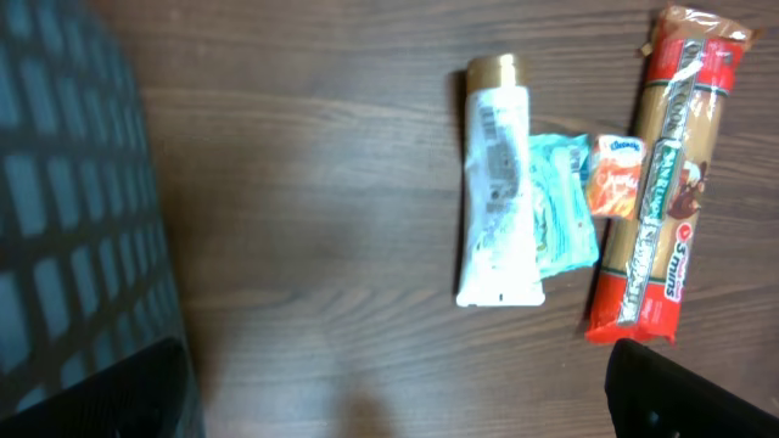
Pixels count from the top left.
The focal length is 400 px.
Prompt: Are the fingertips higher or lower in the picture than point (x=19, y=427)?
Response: higher

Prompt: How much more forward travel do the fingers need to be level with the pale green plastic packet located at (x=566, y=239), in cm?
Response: 23.4

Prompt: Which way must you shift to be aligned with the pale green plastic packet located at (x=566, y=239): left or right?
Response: right

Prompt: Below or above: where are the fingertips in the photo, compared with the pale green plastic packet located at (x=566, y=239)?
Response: below

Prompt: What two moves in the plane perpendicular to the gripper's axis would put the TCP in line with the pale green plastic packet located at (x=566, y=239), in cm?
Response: right by 15.5, then down by 9.6

